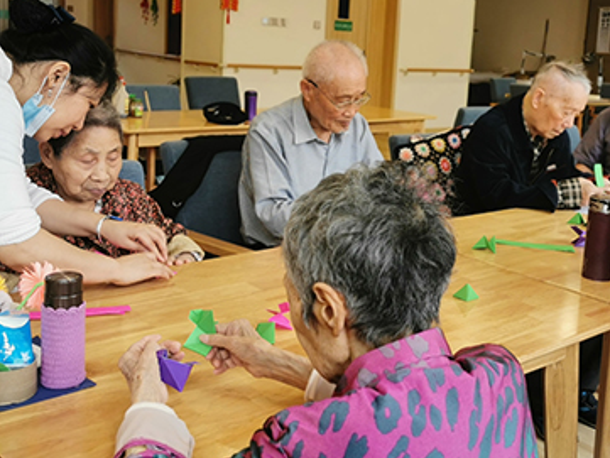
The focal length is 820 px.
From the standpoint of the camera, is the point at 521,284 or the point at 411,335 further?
the point at 521,284

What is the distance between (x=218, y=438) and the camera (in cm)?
131

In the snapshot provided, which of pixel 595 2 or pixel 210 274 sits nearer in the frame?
pixel 210 274

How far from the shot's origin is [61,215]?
2217 millimetres

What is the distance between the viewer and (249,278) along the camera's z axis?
2.12 meters

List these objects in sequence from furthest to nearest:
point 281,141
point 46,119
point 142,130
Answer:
1. point 142,130
2. point 281,141
3. point 46,119

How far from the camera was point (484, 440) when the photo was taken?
3.25 feet

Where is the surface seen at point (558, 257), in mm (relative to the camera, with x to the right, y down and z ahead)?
(780, 88, 2483)

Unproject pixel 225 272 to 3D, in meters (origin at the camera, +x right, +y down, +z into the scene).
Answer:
(-0.21, 0.12, 2.16)

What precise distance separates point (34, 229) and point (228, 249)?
1112 mm

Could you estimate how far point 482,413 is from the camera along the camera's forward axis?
100 centimetres

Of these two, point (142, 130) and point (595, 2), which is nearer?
point (142, 130)

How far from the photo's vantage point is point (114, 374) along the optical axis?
151cm

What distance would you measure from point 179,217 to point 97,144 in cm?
72

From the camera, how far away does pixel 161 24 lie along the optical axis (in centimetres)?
1110

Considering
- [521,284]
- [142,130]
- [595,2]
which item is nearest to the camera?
[521,284]

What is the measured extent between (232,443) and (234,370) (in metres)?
0.28

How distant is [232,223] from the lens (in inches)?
122

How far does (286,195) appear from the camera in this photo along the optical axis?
2880mm

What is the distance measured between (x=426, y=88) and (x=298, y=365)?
9.14 m

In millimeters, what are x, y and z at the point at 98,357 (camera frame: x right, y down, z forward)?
(-393, 245, 1578)

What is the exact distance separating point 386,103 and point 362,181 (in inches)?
355

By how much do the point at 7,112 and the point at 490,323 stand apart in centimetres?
113
